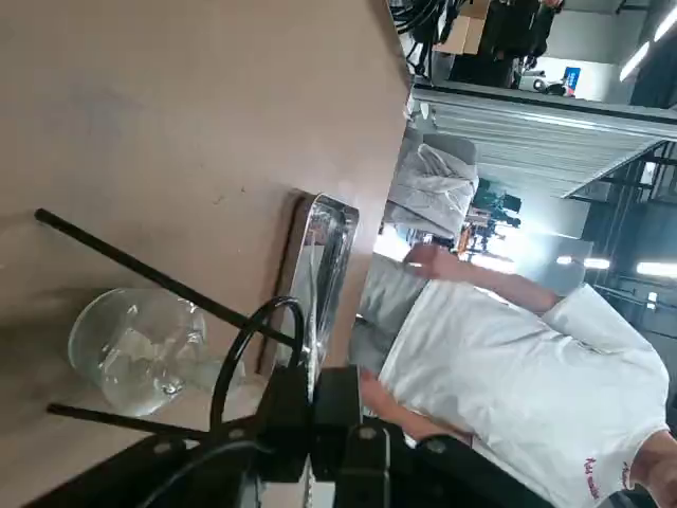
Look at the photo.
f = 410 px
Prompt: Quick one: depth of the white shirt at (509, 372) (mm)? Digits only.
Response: 907

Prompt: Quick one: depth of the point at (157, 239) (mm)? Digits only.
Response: 284

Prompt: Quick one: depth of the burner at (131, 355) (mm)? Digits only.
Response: 235

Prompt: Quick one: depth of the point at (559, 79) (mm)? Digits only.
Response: 5523

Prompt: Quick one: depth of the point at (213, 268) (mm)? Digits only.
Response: 355

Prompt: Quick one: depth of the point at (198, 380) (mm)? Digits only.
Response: 233

